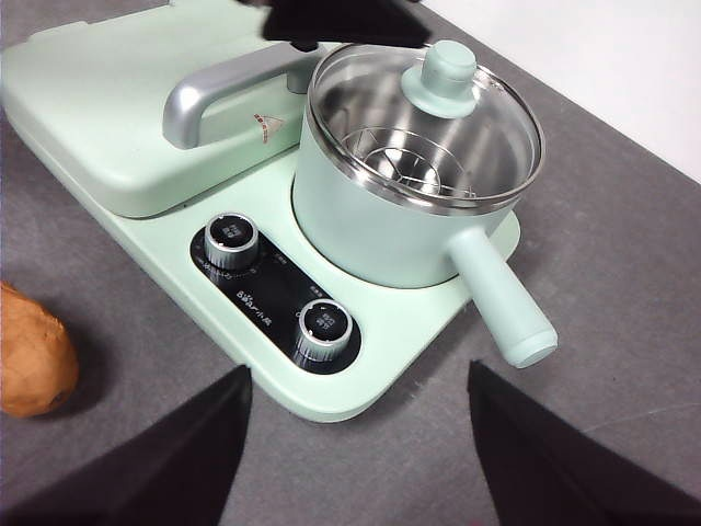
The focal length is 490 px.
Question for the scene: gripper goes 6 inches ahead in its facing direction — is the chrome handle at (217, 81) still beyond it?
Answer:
yes
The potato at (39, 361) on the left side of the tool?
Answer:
yes
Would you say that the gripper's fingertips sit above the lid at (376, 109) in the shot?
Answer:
no
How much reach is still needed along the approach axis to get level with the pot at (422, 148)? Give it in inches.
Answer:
roughly 11.0 inches
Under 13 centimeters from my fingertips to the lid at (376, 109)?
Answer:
no
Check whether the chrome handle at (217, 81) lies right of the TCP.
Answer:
no
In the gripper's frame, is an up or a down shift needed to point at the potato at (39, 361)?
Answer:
down
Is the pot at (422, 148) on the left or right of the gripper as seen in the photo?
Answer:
right
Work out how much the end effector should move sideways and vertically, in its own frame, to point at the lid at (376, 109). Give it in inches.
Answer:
right 0.5 inches, up 1.8 inches
